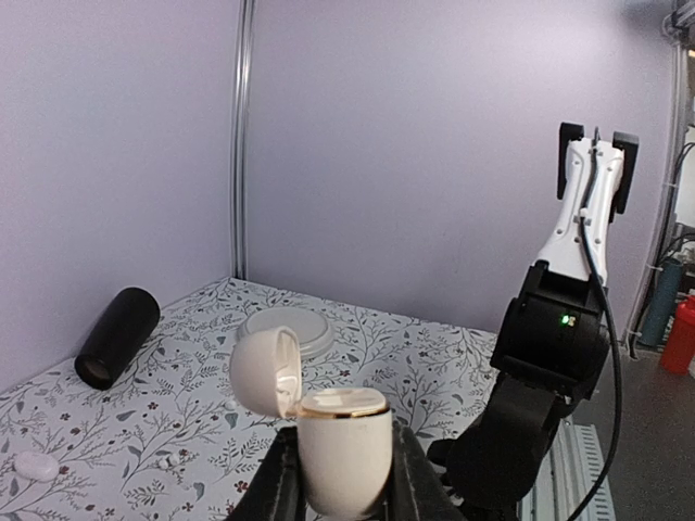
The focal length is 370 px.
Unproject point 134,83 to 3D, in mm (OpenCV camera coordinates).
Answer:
(-404, -331, 581)

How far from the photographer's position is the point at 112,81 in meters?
0.53

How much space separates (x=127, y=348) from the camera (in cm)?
52.5

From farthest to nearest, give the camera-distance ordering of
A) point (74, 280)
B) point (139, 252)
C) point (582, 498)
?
point (139, 252), point (74, 280), point (582, 498)

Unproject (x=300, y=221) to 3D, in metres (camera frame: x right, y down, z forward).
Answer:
(-0.110, -0.083, 0.918)

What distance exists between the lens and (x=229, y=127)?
88.6cm

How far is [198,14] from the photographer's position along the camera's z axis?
2.220 feet

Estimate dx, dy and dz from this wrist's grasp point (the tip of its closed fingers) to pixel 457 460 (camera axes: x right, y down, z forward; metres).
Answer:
(0.069, 0.074, 0.102)

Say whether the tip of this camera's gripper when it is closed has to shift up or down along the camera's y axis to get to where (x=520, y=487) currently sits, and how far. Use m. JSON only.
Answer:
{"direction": "down", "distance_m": 0.084}

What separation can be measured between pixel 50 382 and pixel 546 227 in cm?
98.6

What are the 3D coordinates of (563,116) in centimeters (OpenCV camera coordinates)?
(44.6, -28.3, 63.0)

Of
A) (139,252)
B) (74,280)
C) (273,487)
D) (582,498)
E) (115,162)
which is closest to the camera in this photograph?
(273,487)

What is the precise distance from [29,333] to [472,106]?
3.082 ft

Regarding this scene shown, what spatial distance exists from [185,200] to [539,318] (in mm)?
766

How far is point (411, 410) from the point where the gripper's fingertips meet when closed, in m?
0.47

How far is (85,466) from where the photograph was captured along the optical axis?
33.0 cm

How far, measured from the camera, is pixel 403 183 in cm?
79.6

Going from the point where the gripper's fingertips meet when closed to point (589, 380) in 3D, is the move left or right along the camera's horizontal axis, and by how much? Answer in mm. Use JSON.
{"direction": "right", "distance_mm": 175}

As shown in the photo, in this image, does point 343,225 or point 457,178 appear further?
point 343,225

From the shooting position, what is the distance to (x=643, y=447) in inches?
15.05

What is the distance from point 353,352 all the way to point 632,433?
0.52m

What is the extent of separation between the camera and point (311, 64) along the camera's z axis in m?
0.80

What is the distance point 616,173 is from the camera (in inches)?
11.55

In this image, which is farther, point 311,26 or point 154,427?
point 311,26

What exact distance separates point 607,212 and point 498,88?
504 mm

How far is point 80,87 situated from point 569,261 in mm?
725

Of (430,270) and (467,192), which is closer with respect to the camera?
(467,192)
